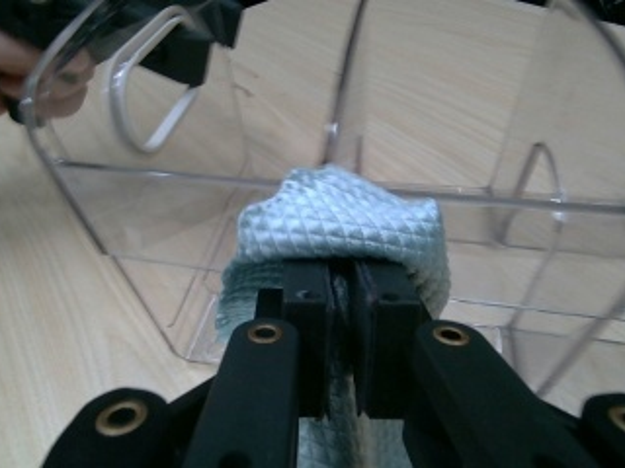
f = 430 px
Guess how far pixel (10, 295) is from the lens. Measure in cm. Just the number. 24.3
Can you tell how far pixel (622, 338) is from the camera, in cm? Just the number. 20.6
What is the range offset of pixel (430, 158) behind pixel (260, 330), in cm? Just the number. 23.5
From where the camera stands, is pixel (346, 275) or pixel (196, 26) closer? pixel (346, 275)
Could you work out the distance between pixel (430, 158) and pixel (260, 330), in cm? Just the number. 26.3
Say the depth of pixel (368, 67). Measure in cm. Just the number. 41.2
